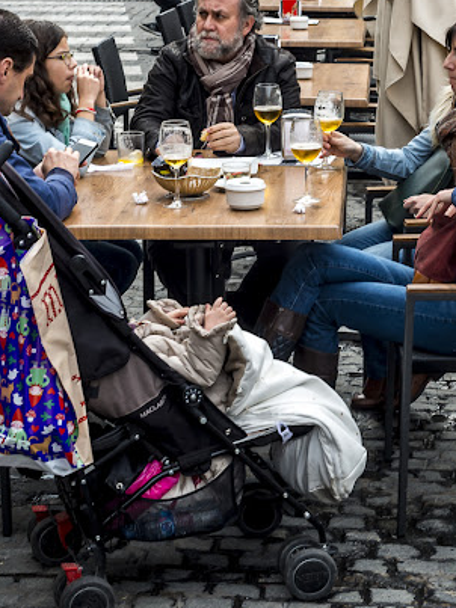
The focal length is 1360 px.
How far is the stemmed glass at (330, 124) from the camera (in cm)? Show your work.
Opposite edges: (328, 90), (328, 164)
Physical size ≈ 28.1 cm
Size in the image = 164 − 90 = 74 px
Distance = focal length × physical size / size in the image = 1360 × 28.1 / 74 = 516.4 cm
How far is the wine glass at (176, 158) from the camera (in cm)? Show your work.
Opposite edges: (175, 119), (175, 208)
Physical size ≈ 30.4 cm
Size in the image = 208 − 119 = 89 px
Distance = focal length × physical size / size in the image = 1360 × 30.4 / 89 = 464.5 cm
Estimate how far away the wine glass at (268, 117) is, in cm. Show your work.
Opposite edges: (267, 83), (267, 163)
Physical size ≈ 30.9 cm
Size in the image = 163 − 83 = 80 px
Distance = focal length × physical size / size in the image = 1360 × 30.9 / 80 = 525.3 cm
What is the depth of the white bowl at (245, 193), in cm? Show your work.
Opposite edges: (225, 193), (265, 193)
Physical size ≈ 13.4 cm
Size in the image = 265 − 225 = 40 px
Distance = focal length × physical size / size in the image = 1360 × 13.4 / 40 = 455.6 cm
